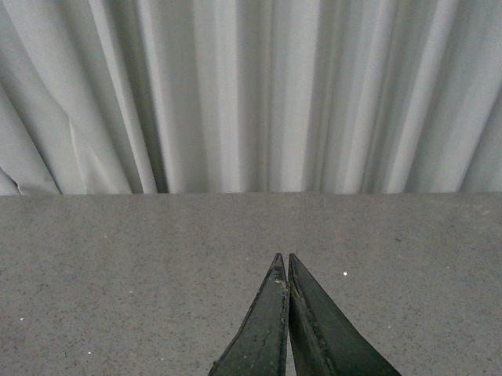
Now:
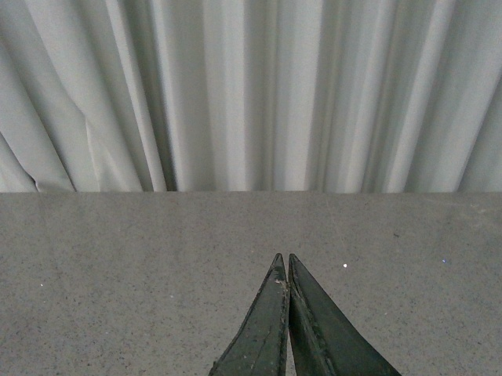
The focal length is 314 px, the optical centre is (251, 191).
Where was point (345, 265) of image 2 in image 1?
[345, 274]
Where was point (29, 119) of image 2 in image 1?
[8, 119]
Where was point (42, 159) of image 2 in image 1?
[24, 161]
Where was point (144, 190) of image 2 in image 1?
[133, 192]
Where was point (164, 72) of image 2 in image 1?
[152, 68]
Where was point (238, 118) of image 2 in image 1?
[231, 117]
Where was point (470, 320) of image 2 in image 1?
[479, 334]
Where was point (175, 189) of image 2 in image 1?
[166, 191]
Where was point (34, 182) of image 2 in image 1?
[15, 184]
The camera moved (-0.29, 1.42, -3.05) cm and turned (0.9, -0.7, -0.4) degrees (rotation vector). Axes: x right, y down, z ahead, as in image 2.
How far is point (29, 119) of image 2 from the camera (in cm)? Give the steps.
Match in image 1: (8, 119)
Lens distortion: small
Corrected for the turn = (8, 119) rotated by (-0.9, 0.7, 0.4) degrees = (15, 123)
Parallax in x = 15 - 29 = -14 px
Pixels from centre = 15 - 251 = -236 px
Depth = (focal length * move right - pixels from centre * move ahead) / parallax = (314 * (-0.29) - (-236) * (-3.05)) / (-14) = (-91.06 - 719.8) / (-14) = -810.86 / (-14) = 57.9 cm
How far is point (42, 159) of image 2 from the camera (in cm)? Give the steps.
Match in image 1: (24, 161)
Lens distortion: small
Corrected for the turn = (24, 161) rotated by (-0.9, 0.7, 0.4) degrees = (30, 165)
Parallax in x = 30 - 42 = -12 px
Pixels from centre = 30 - 251 = -221 px
Depth = (focal length * move right - pixels from centre * move ahead) / parallax = (314 * (-0.29) - (-221) * (-3.05)) / (-12) = (-91.06 - 674.05) / (-12) = -765.11 / (-12) = 63.8 cm
